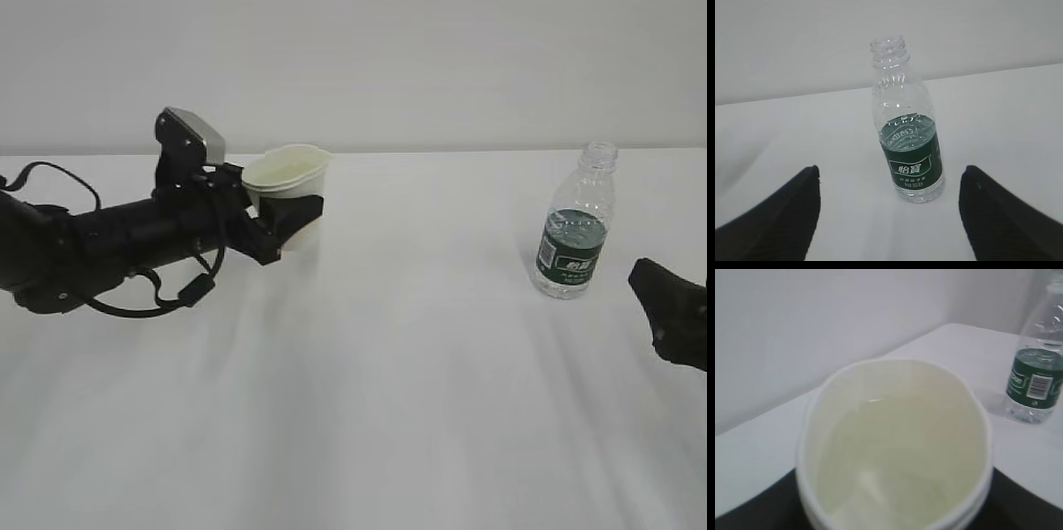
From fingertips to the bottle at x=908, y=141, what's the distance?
12.5 centimetres

